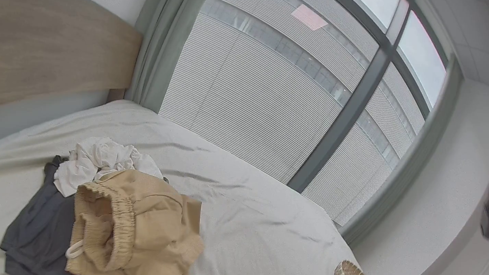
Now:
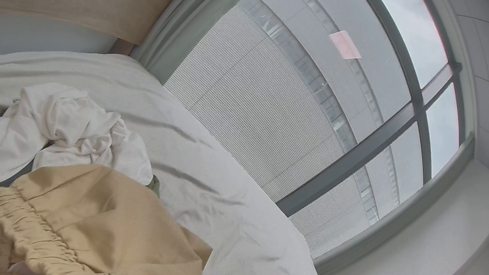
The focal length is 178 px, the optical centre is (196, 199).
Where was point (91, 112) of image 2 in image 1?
[116, 148]
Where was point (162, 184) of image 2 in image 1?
[171, 181]
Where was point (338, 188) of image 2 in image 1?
[339, 152]
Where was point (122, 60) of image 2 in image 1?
[120, 105]
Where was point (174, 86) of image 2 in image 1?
[169, 108]
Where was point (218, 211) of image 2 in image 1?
[219, 193]
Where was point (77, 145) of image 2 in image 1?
[114, 167]
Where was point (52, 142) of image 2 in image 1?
[101, 168]
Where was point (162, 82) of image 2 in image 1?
[156, 111]
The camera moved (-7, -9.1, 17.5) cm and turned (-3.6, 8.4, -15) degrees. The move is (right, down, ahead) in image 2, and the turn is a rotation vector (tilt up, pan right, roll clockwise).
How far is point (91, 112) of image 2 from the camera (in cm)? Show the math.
In image 1: (116, 148)
Lens distortion: too large to triangulate
Depth by eye ~ 24.1 cm
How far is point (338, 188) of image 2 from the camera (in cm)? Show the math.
In image 1: (339, 152)
Lens distortion: too large to triangulate
Depth by eye ~ 125.7 cm
